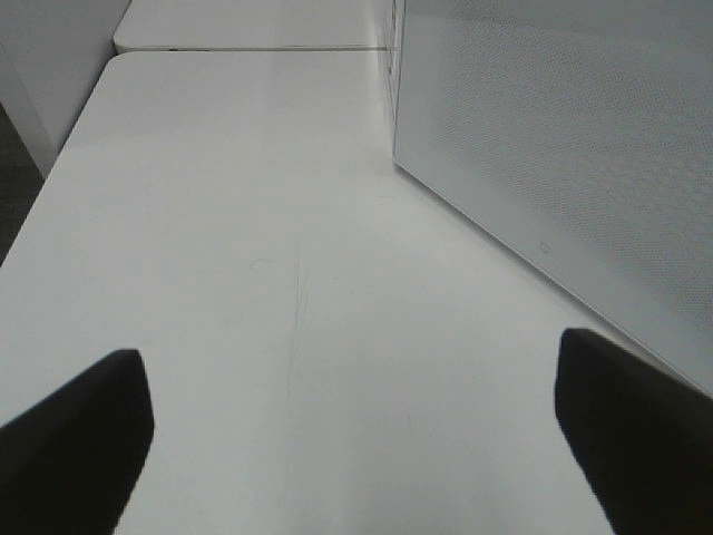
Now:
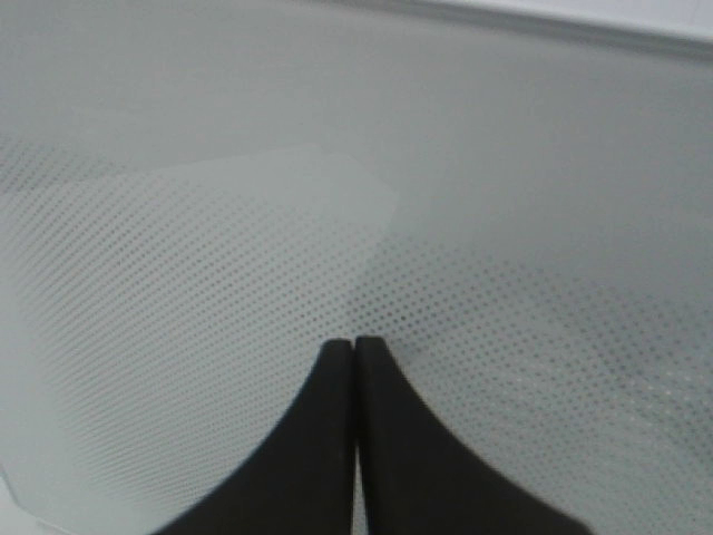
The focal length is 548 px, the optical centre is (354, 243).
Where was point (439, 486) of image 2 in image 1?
on the gripper
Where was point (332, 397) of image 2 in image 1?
on the gripper
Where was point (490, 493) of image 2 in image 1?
on the gripper
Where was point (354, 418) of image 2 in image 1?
on the gripper
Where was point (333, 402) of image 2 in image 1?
on the gripper
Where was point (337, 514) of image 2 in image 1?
on the gripper
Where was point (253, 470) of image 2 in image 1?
on the gripper
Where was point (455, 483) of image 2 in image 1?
on the gripper
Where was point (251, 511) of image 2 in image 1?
on the gripper
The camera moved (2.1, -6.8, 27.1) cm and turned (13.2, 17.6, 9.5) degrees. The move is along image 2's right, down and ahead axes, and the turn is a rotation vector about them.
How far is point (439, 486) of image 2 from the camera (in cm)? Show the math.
In image 1: it moves with the camera, so can't triangulate
Depth by eye ≈ 6.7 cm
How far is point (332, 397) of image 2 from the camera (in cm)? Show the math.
In image 1: it moves with the camera, so can't triangulate
Depth by eye ≈ 9.2 cm
